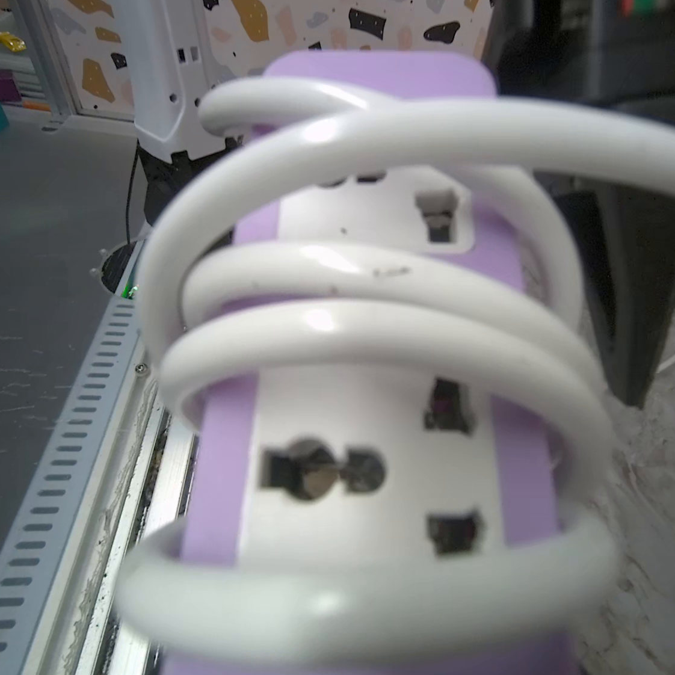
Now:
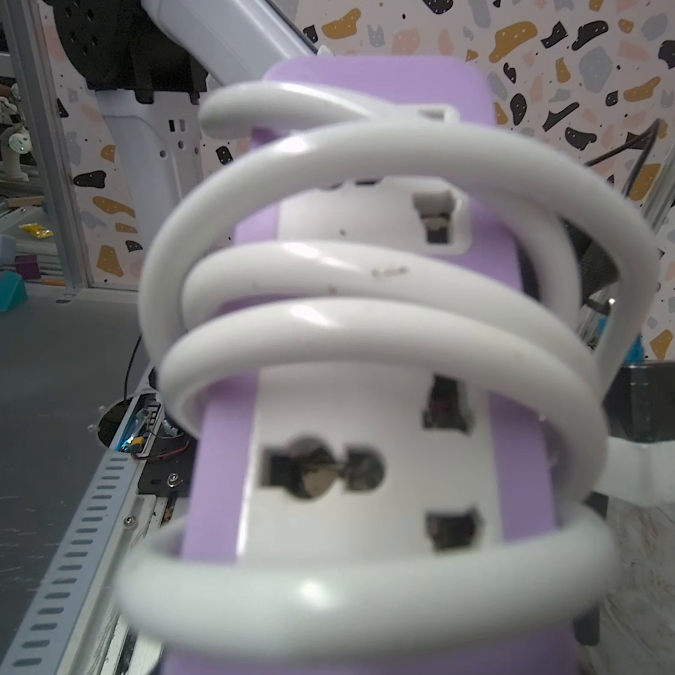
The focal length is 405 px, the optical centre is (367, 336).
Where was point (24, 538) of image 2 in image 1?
[35, 379]
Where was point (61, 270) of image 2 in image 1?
[42, 92]
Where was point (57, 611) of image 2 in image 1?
[75, 452]
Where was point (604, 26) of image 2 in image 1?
out of view
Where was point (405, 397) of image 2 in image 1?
moved
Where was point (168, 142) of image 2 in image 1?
out of view
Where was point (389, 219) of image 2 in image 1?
moved
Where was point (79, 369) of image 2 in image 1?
[75, 207]
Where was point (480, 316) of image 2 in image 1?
moved
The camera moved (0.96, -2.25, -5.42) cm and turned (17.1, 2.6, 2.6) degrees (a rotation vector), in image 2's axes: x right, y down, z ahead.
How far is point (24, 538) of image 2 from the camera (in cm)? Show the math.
In image 1: (35, 379)
Lens distortion: small, but non-square pixels can throw off triangulation
Depth ≈ 36.6 cm
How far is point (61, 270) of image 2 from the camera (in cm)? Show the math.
In image 1: (42, 92)
Lens distortion: small, but non-square pixels can throw off triangulation
Depth ≈ 71.2 cm
